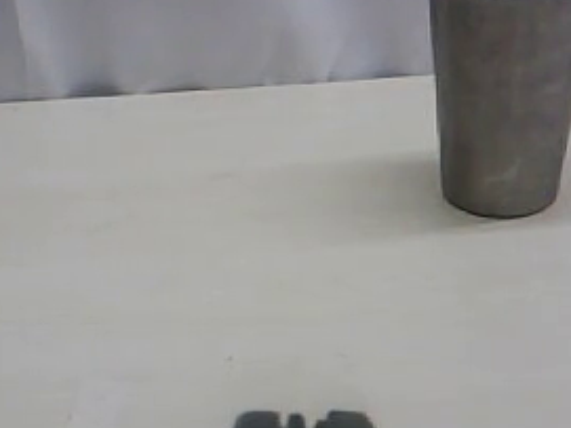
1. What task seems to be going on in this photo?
A gripper seems to be above a table, perhaps about to reach for the cup-like object.
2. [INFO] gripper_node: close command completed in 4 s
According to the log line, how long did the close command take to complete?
The close command took 4 s to complete.
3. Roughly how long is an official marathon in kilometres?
About 42 km
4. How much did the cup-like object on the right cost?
I can't tell its price from the photo.
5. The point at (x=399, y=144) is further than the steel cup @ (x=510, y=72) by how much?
12.7 cm
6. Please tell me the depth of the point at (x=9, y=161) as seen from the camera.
61.6 cm
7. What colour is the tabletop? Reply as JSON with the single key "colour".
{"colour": "off-white"}
